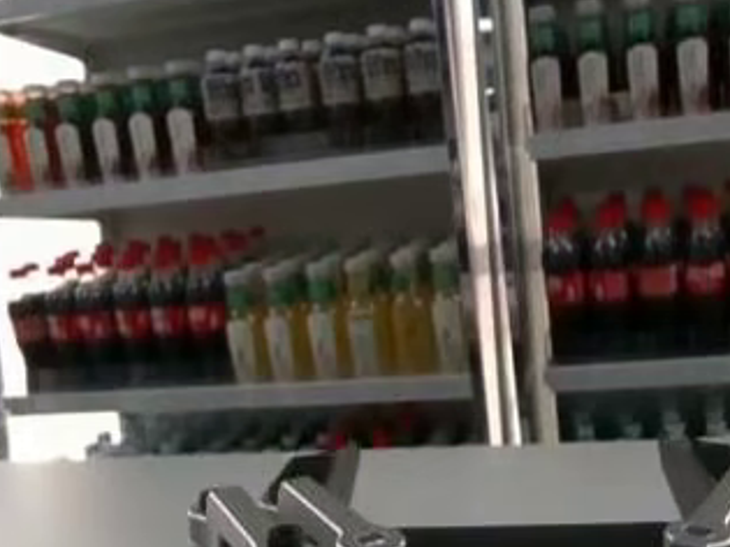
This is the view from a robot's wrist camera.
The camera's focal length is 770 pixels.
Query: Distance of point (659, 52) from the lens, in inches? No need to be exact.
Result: Around 44 in.
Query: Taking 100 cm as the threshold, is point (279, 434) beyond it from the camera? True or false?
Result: true
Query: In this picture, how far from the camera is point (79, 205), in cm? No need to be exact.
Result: Depth: 143 cm.
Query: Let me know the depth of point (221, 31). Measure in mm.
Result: The camera is 1636 mm from point (221, 31).
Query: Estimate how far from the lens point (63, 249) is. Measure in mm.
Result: It's 1989 mm away.
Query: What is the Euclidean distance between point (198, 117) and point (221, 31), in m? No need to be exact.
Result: Best guess: 0.34 m.
